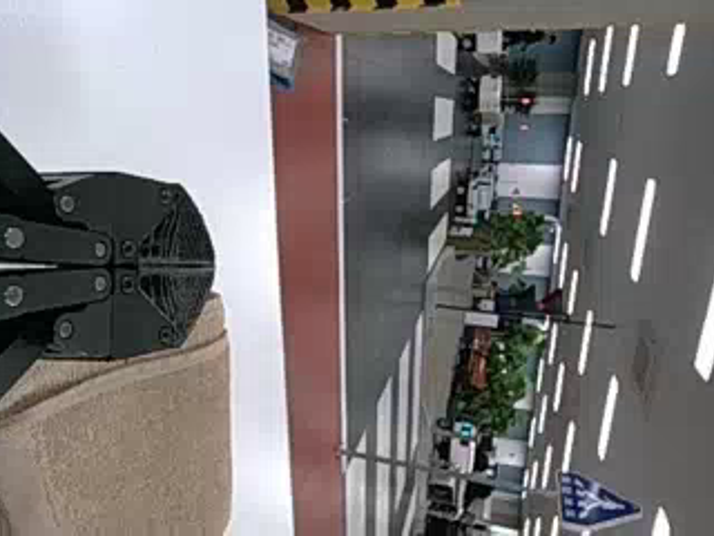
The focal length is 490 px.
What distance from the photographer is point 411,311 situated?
6170 millimetres

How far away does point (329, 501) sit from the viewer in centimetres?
370.1

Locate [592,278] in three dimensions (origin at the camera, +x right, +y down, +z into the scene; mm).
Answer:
(4385, 187, 8805)

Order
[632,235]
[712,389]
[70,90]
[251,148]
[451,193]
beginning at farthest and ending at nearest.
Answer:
[451,193]
[632,235]
[712,389]
[251,148]
[70,90]

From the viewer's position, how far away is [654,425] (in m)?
4.914

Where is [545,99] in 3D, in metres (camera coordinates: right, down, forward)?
(5.511, -4.924, 13.828)

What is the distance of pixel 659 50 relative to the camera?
19.710 ft

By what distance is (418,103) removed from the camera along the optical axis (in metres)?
5.435

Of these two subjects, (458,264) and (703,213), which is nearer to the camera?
(703,213)

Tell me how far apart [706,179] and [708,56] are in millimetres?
1240

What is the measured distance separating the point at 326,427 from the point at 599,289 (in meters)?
6.577

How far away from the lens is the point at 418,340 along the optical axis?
6.719 m

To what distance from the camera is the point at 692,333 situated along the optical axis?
13.626 feet

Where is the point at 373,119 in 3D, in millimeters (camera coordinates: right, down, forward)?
(138, -1189, 3860)

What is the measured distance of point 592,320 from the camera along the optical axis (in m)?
8.484

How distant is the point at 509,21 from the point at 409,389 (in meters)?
5.052

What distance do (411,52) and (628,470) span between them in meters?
5.417

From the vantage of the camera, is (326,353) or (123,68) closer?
(123,68)

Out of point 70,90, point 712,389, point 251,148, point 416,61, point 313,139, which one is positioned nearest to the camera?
point 70,90

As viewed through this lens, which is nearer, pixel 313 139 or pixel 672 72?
pixel 313 139

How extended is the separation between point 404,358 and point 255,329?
560.4 cm

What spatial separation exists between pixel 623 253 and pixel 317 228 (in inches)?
224.49

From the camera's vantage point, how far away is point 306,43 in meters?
2.541
